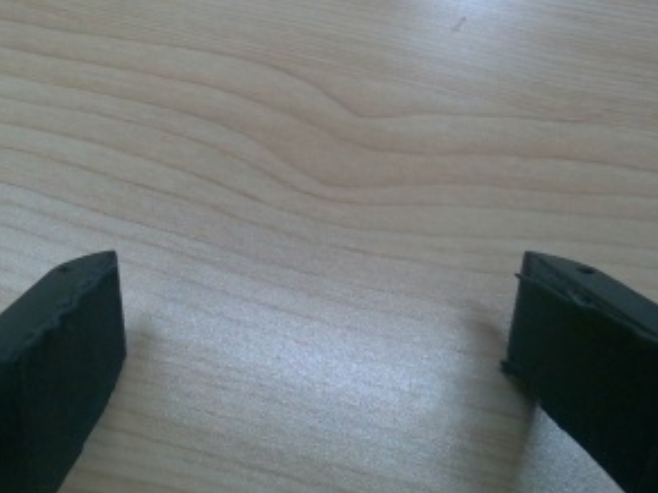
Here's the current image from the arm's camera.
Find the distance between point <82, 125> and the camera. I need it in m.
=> 0.126
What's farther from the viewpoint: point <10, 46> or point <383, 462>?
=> point <10, 46>
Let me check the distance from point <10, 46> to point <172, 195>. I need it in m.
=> 0.077
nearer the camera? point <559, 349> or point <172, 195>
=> point <559, 349>
